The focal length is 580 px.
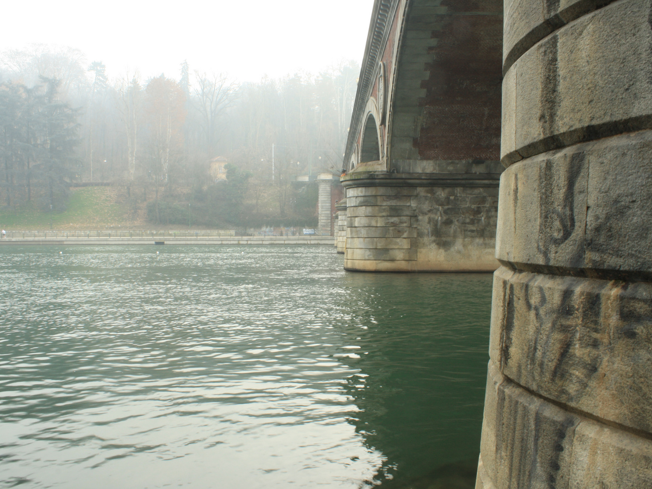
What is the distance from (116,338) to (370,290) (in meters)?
7.15

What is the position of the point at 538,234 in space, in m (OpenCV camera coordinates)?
(0.87, -0.04, 2.42)

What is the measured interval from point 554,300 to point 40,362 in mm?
6528

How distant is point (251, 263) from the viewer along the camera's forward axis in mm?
25321

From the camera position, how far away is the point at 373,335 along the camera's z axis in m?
8.52

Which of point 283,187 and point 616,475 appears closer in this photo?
point 616,475

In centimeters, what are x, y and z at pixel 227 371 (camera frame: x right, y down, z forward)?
(-110, 141, 643)

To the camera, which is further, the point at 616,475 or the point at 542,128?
the point at 542,128

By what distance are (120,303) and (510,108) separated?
36.3 feet

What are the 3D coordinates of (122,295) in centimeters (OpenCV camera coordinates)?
(-483, 121, 1373)

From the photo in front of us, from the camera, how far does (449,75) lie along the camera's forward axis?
1642cm

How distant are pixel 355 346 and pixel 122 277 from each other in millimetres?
12845

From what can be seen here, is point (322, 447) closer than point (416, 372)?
Yes

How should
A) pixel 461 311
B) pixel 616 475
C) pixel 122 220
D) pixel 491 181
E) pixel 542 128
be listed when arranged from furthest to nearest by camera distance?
1. pixel 122 220
2. pixel 491 181
3. pixel 461 311
4. pixel 542 128
5. pixel 616 475

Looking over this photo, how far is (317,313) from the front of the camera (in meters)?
10.7

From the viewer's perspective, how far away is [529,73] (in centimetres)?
256

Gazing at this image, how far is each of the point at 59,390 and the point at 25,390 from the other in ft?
1.14

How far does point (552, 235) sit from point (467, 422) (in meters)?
2.95

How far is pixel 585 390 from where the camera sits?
2.12 metres

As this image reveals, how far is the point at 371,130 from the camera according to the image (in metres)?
30.5

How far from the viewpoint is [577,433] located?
2.11m

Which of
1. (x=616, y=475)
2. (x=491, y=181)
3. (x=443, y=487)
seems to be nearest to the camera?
(x=616, y=475)

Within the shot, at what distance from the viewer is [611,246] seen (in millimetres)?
2048
